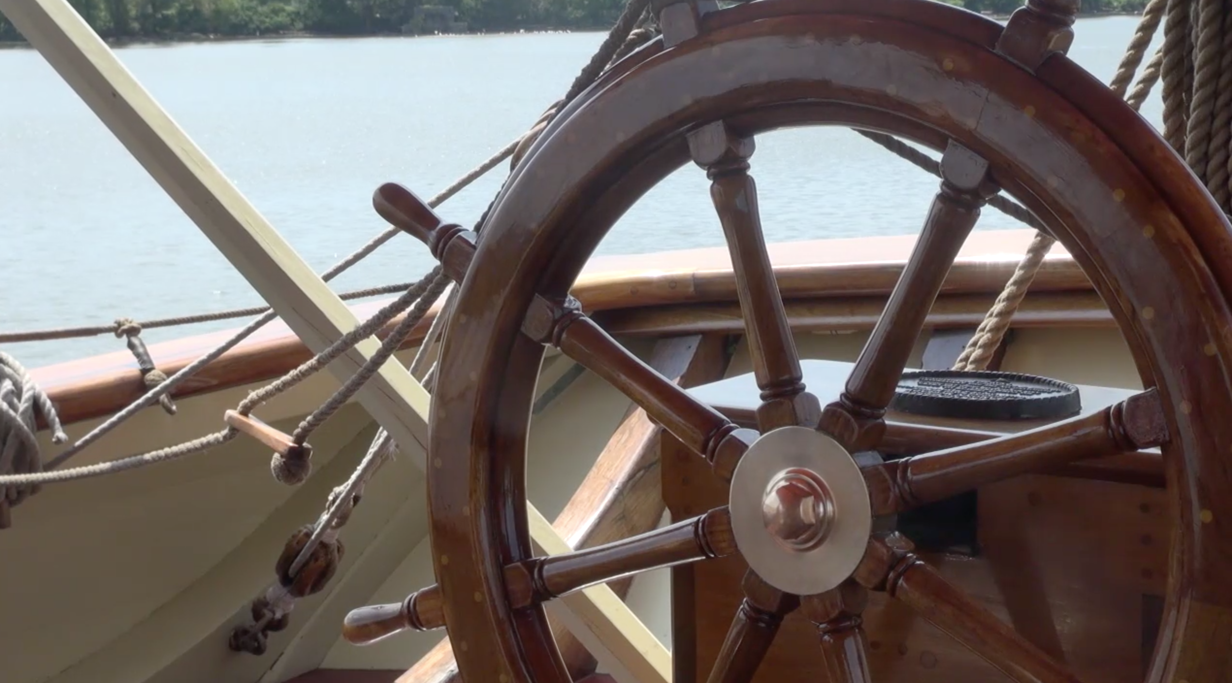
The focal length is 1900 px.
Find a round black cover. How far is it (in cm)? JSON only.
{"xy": [983, 395], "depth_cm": 227.7}
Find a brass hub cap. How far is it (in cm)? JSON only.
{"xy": [800, 511], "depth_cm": 192.8}
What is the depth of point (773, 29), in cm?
190.5
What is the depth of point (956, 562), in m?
2.240
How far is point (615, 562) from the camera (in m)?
2.069
